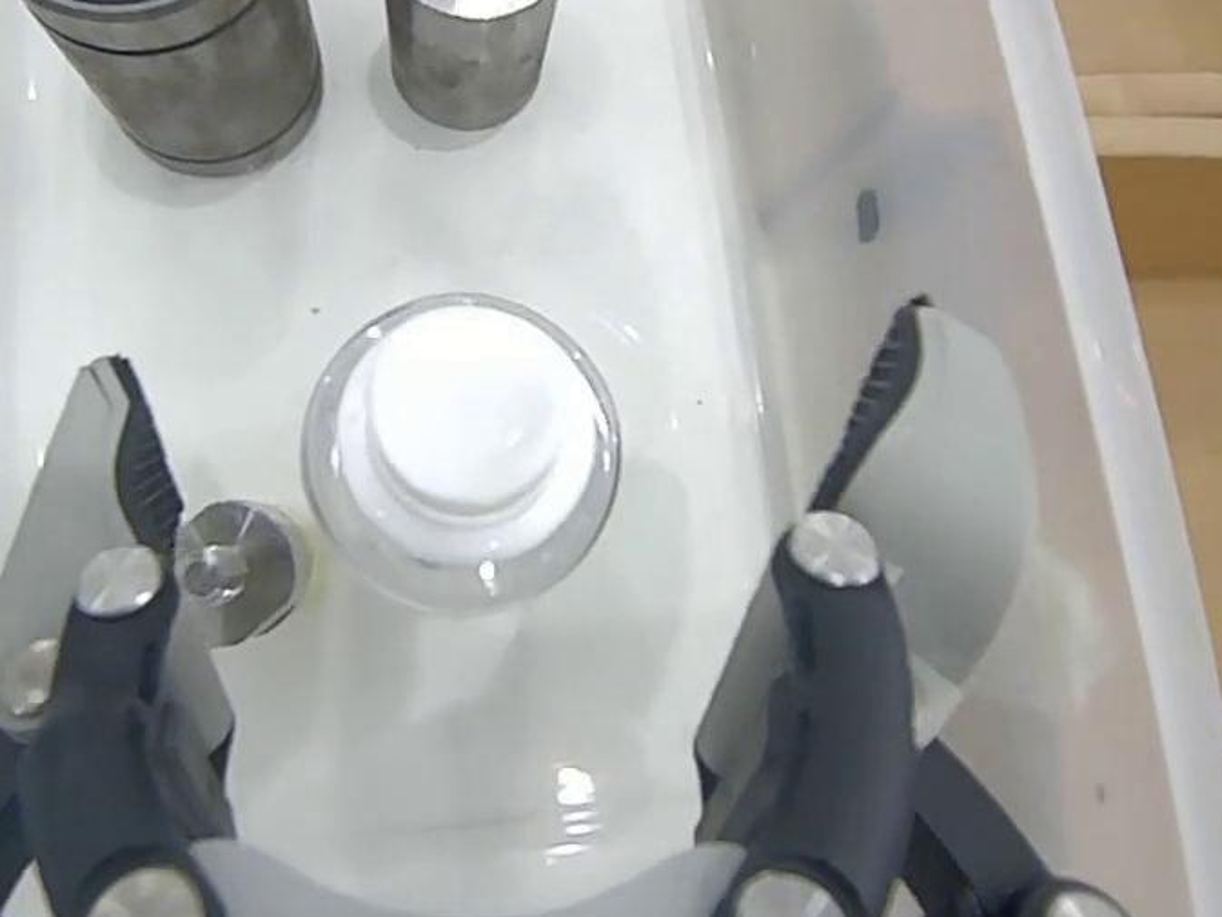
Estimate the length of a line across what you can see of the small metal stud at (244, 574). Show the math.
Actual span ≈ 2.5 cm
Opposite edges: (211, 503), (270, 630)
Apparent span = √((270 - 211)² + (630 - 503)²) = 140 px
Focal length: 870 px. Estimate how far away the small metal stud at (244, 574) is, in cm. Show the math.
Distance from the camera = focal length · actual span / apparent span = 870 · 2.5 / 140 = 15.5 cm
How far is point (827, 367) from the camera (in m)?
0.185
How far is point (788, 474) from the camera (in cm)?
20.4
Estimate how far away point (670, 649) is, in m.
0.199
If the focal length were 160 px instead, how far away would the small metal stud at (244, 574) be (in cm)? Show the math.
Distance from the camera = focal length · actual span / apparent span = 160 · 2.5 / 140 = 2.9 cm
